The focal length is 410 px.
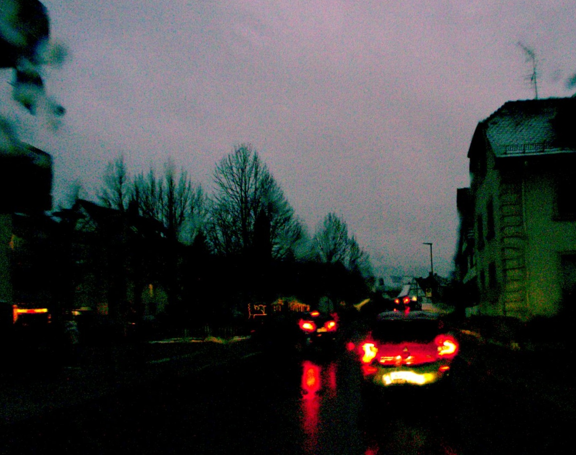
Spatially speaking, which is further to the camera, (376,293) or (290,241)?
(376,293)

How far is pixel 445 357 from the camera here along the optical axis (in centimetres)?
584

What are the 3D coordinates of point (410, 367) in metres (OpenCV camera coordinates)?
(1.83, 2.09, 5.89)

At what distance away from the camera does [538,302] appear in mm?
12483

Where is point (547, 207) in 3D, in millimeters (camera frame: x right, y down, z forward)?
(8912, -866, 13032)

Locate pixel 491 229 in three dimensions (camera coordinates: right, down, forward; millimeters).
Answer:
(8538, -81, 16358)

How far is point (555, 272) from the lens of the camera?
487 inches

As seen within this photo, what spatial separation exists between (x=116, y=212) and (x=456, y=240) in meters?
22.9

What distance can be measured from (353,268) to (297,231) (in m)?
20.5

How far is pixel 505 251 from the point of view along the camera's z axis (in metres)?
13.2

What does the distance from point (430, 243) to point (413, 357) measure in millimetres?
1771

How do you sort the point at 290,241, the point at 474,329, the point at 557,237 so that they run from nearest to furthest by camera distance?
the point at 557,237, the point at 474,329, the point at 290,241

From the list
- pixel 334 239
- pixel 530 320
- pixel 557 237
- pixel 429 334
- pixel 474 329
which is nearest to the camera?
pixel 429 334

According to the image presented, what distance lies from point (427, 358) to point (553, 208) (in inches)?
408

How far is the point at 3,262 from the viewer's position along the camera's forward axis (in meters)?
36.6

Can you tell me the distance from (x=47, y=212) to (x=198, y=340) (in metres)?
12.0

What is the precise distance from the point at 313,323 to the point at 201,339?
834 cm

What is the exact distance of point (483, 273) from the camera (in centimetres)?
1840

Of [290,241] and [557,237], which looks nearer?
[557,237]

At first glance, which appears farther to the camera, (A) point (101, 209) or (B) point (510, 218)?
(B) point (510, 218)

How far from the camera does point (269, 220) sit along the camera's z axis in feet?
93.4

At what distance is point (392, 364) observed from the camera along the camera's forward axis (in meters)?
5.94

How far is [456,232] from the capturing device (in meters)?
28.0
